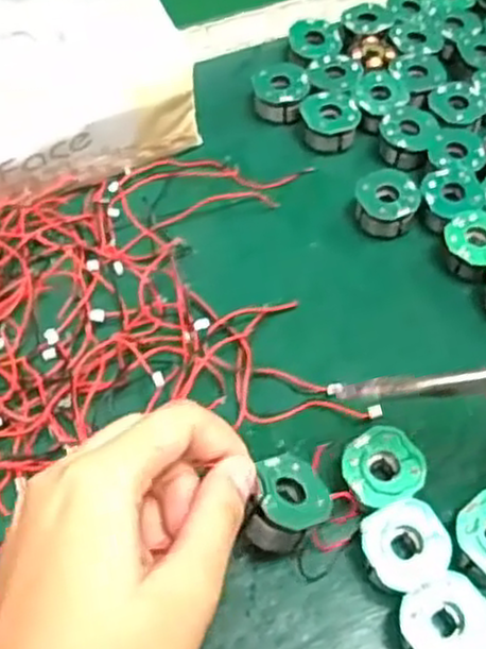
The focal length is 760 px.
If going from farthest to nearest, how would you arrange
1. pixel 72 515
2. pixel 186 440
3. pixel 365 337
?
pixel 365 337
pixel 186 440
pixel 72 515

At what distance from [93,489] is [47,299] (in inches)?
6.67

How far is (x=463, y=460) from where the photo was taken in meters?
0.331

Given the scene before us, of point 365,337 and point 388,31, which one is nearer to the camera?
point 365,337

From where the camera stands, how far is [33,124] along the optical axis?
1.165 ft

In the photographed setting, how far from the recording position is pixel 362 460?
11.94 inches

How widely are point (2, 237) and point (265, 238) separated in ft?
0.416

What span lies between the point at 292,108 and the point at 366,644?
270 mm

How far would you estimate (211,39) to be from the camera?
47.0cm

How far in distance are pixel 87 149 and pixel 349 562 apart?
0.229 metres

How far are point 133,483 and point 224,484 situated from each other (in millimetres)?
36

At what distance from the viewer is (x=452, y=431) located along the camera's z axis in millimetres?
331

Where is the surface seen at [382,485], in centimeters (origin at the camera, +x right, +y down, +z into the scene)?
(5.5, 6.2, 29.8)

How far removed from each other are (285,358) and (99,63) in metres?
0.162

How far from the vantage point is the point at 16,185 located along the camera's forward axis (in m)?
0.375

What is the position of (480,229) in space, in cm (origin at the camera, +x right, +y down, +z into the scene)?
(11.7, -4.7, 36.1)

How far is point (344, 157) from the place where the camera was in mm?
416

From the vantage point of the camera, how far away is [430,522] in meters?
0.290

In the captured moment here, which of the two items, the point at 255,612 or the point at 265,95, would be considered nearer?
the point at 255,612

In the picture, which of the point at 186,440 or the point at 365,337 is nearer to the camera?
the point at 186,440

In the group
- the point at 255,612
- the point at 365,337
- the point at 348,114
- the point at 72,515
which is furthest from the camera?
the point at 348,114

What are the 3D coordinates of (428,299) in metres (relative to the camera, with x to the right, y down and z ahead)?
(0.092, -0.013, 0.370)

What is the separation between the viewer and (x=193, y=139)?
0.410 meters
